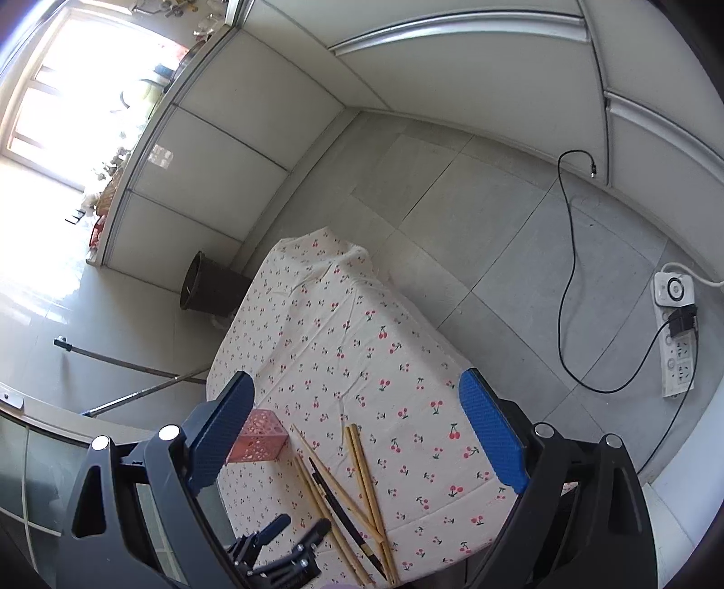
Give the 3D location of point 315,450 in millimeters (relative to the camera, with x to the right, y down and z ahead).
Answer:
(-63, 225, 371)

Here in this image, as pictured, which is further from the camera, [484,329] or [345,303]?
[484,329]

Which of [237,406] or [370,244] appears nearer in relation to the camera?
[237,406]

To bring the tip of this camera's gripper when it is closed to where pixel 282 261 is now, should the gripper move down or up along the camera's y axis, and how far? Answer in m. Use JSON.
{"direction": "up", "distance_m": 0.118}

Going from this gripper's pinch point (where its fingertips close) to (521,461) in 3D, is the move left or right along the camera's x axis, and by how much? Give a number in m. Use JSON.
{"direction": "right", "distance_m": 0.046}

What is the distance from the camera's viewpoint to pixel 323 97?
988mm

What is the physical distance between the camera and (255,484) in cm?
43.9

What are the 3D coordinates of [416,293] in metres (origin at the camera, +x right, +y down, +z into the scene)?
(0.142, -0.015, 0.655)

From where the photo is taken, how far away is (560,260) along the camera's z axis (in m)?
0.442

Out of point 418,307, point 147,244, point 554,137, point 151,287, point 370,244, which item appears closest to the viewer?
point 554,137

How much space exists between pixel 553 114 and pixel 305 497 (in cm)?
74.5

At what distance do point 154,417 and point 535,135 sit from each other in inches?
49.57

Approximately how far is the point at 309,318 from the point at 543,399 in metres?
0.448

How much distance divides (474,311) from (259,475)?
0.548 metres

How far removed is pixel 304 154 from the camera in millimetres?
1141

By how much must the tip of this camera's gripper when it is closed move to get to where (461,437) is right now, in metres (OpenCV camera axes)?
(0.106, 0.105, 0.119)

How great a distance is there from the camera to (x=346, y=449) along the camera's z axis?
0.336m

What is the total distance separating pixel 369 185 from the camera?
0.905m

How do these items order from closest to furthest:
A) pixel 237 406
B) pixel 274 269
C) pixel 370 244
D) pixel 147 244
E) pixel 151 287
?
pixel 237 406
pixel 274 269
pixel 370 244
pixel 147 244
pixel 151 287

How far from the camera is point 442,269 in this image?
0.626 metres

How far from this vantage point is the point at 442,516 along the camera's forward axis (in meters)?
0.223

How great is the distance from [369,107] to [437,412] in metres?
1.093

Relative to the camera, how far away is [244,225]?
121.6 centimetres

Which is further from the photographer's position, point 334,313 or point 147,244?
point 147,244

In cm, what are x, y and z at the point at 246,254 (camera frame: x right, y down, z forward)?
(-55.5, -22.5, 131.6)

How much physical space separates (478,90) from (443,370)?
526 mm

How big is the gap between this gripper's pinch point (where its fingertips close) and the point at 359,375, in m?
0.242
